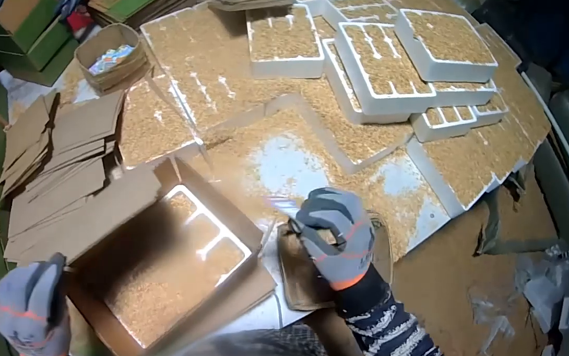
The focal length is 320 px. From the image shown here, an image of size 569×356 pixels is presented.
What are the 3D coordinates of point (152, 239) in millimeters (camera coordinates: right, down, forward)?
(-219, 105, 501)

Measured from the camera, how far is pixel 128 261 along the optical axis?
481mm

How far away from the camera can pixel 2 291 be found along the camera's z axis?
213 millimetres

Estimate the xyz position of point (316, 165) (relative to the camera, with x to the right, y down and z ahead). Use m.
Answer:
(0.081, -0.032, 0.810)

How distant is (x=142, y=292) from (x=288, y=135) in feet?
1.754

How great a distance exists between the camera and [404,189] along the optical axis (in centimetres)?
81.7

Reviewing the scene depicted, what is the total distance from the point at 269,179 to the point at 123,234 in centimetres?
39.0

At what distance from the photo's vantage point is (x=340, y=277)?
37.8cm

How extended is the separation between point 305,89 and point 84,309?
70.3 centimetres

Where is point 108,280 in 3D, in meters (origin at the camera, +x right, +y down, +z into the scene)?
(-0.291, 0.176, 0.463)

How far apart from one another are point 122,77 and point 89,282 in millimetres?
584

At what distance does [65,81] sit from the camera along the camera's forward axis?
838mm

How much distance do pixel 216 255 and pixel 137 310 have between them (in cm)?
16.0

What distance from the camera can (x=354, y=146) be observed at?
2.484 feet

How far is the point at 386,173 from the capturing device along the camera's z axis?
83.2 cm

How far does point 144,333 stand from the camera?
435 millimetres

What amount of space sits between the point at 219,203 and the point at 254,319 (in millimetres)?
267

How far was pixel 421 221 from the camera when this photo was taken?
786 mm
